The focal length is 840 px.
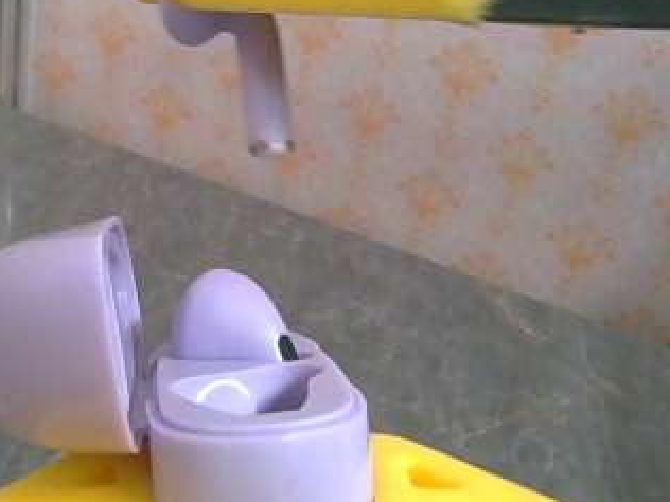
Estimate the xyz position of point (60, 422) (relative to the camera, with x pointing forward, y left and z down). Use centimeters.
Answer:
(7.1, 2.4, 1.5)

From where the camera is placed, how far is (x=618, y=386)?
64.4 centimetres

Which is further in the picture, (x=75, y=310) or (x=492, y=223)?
(x=492, y=223)

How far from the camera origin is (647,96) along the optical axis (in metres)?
0.687

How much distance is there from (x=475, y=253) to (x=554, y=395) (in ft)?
0.666

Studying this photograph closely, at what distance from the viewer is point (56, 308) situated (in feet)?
0.225

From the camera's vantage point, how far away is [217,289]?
3.46 inches

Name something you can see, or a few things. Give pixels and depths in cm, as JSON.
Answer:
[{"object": "purple charging case", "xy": [255, 494], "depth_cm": 6.8}, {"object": "purple earbud", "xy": [261, 100], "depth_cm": 10.7}, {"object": "lid", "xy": [43, 333], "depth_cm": 6.8}]

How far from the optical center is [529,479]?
1.756 ft

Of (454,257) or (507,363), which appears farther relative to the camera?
(454,257)

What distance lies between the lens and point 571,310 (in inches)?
30.93

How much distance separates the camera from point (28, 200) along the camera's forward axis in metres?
0.692

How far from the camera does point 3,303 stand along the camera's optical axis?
0.070 metres

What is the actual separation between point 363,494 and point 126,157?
76.3 cm

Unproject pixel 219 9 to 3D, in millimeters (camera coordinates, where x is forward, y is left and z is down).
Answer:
(97, 14, -29)

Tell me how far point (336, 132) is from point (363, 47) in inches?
3.41

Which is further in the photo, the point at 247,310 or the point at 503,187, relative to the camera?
the point at 503,187

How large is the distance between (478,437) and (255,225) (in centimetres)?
27.8
